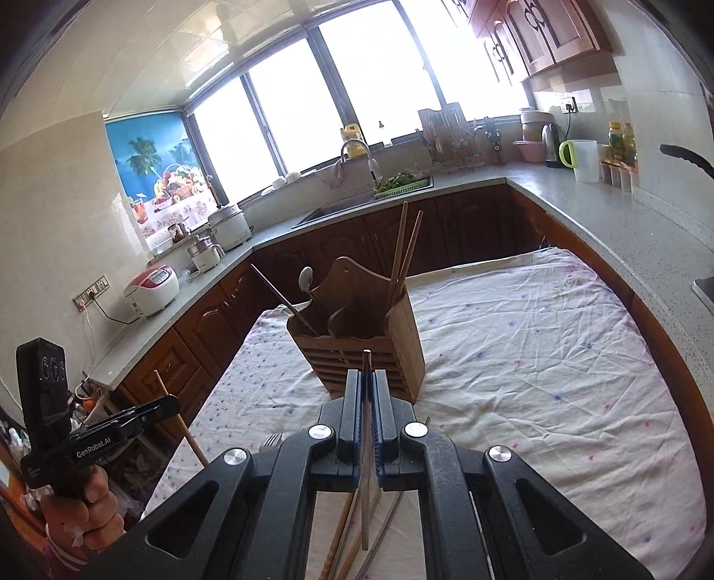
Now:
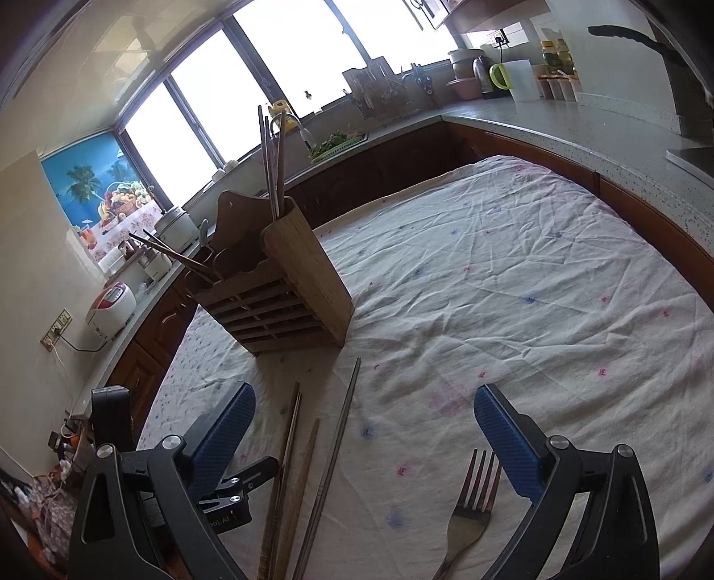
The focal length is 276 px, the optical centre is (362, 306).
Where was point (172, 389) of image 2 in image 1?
[231, 398]
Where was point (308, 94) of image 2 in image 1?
[381, 124]
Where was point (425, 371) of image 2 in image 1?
[477, 436]
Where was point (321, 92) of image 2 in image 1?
[394, 125]
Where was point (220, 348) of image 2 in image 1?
[289, 374]
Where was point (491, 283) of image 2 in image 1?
[533, 379]
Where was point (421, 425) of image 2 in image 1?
hidden
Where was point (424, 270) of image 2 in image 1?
[485, 354]
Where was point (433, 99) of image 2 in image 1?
[499, 155]
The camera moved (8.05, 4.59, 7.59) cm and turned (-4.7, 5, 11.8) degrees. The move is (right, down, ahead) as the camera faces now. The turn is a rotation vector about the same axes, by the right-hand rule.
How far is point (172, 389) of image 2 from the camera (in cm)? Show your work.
In image 1: (231, 398)
Lens distortion: too large to triangulate
Depth ≈ 39.2 cm
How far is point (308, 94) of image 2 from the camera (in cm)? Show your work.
In image 1: (381, 124)
Lens distortion: too large to triangulate
Depth ≈ 134.9 cm
